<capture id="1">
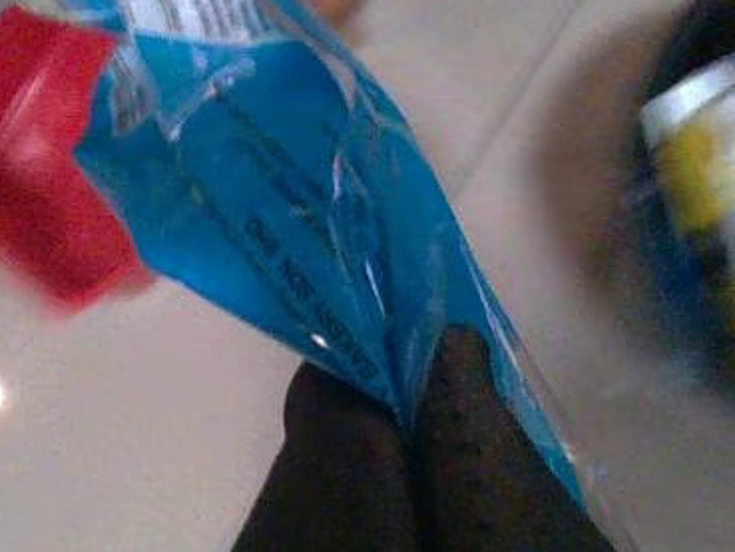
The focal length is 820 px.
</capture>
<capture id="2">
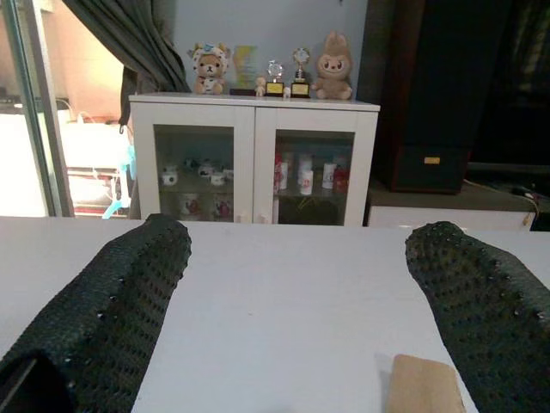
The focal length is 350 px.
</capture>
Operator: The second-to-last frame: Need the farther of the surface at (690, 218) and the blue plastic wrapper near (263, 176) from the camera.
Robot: The surface at (690, 218)
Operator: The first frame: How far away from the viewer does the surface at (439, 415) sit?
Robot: 7.4 cm
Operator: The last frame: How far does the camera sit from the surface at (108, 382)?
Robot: 6.2 cm
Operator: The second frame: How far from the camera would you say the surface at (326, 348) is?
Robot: 32.0 cm
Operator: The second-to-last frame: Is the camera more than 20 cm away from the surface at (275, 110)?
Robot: No
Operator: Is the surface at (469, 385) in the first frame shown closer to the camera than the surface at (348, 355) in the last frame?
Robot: Yes
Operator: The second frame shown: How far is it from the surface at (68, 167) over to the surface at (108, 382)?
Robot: 156.4 cm
